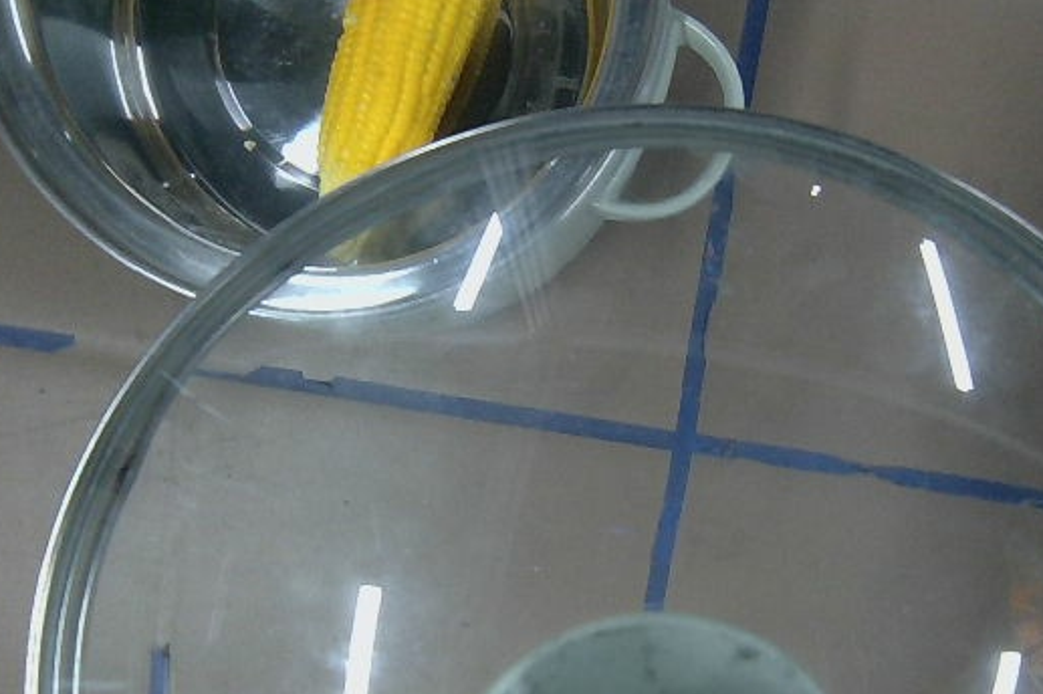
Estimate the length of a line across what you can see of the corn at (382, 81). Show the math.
Actual span ~ 4.4 cm
Edge pixels: (333, 70), (451, 98)
Span in pixels = sqrt((451 - 333)**2 + (98 - 70)**2) = 121 px
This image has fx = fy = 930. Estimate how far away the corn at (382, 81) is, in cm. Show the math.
Distance from the camera = focal length * actual span / span in pixels = 930 * 4.4 / 121 = 33.8 cm
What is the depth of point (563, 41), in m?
0.38
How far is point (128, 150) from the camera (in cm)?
34.9
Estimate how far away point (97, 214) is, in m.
0.32
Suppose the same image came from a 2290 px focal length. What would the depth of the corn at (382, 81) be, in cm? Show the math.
Distance from the camera = focal length * actual span / span in pixels = 2290 * 4.4 / 121 = 83.3 cm
